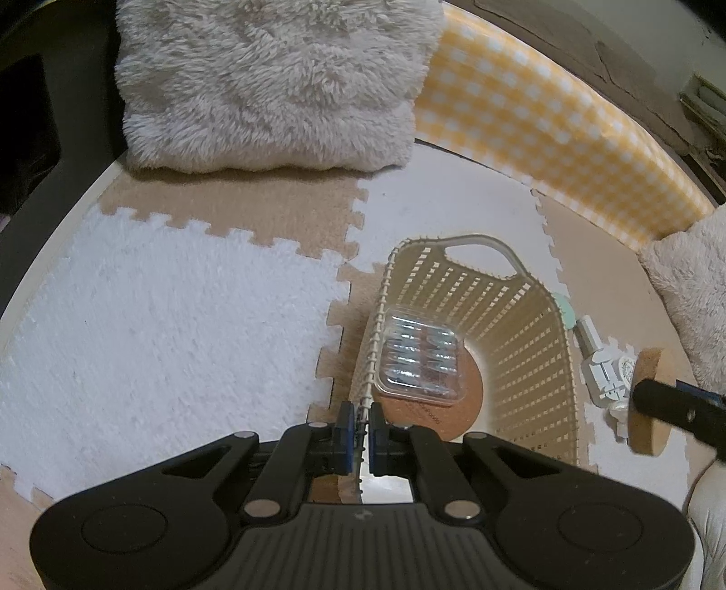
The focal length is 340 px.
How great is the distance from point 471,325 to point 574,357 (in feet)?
0.530

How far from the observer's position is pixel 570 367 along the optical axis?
0.195 m

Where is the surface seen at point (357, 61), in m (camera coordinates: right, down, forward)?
(-0.003, -0.260, 0.252)

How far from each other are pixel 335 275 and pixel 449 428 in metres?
0.165

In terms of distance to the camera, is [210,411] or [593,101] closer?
[210,411]

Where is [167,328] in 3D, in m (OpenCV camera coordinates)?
(-0.154, -0.002, 0.239)

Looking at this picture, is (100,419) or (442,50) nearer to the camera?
(100,419)

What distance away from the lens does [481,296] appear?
0.260 meters

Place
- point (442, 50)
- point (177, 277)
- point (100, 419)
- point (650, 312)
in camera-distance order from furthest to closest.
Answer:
point (650, 312) > point (442, 50) > point (177, 277) > point (100, 419)

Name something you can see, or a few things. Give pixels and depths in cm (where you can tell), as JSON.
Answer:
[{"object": "cream lattice basket", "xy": [522, 327], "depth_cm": 25.5}, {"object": "round cork coaster", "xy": [460, 407], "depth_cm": 26.1}, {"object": "yellow checked cushion", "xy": [545, 118], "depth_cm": 37.3}, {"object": "clear plastic case", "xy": [420, 359]}, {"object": "foam puzzle mat", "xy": [159, 318], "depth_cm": 24.1}, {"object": "fluffy cushion", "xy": [272, 82], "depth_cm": 24.4}]

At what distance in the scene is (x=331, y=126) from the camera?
299mm

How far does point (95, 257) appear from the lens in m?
0.247

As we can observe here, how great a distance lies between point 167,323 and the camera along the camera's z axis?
0.241 meters

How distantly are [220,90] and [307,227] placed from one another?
0.168 m

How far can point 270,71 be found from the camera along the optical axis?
0.235 m

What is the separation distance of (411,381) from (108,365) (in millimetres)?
237

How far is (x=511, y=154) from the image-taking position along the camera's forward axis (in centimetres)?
45.8

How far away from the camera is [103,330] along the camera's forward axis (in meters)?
0.221
